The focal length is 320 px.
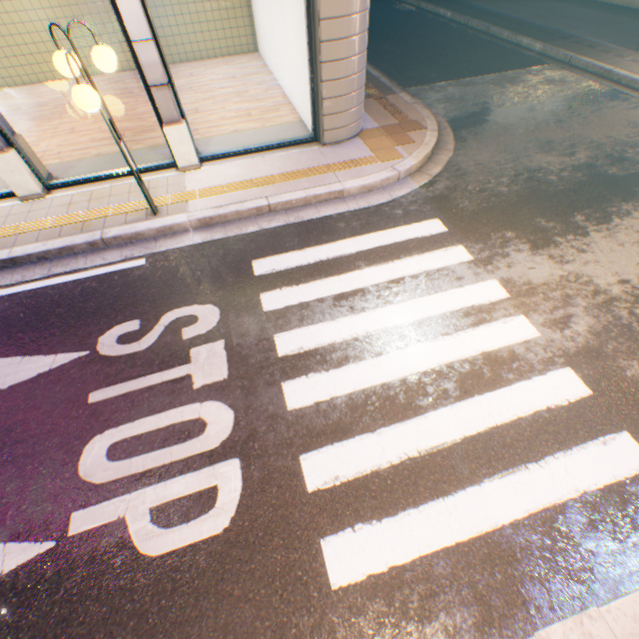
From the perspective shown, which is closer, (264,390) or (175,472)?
(175,472)

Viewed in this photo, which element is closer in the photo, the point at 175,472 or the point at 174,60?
the point at 175,472

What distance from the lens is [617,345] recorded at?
12.4ft

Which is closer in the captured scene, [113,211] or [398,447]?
[398,447]

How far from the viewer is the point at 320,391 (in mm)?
3592

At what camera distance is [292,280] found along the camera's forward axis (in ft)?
15.4

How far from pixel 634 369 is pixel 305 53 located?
283 inches

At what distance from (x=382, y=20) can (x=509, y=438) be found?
723 inches

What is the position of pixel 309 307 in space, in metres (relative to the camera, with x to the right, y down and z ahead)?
(-0.14, -0.17, 4.36)

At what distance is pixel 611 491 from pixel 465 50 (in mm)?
13802

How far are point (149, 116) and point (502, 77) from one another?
32.6ft

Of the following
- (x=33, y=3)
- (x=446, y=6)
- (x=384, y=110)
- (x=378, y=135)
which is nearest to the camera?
(x=378, y=135)

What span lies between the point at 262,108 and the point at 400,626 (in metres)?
9.90

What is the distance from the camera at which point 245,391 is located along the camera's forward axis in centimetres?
363

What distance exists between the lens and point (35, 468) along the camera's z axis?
3230mm

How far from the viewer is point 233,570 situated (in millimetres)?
2658

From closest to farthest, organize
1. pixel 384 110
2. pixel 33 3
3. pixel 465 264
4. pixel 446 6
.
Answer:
pixel 465 264 → pixel 384 110 → pixel 33 3 → pixel 446 6

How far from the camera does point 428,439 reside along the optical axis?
322 cm

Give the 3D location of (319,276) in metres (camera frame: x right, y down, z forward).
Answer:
(0.01, -0.64, 4.71)

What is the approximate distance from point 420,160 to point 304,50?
3015 mm

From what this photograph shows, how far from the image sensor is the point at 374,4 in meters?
16.5

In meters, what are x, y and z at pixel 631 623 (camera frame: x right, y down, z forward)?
(2.29, 2.24, 2.35)

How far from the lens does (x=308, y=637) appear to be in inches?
94.3
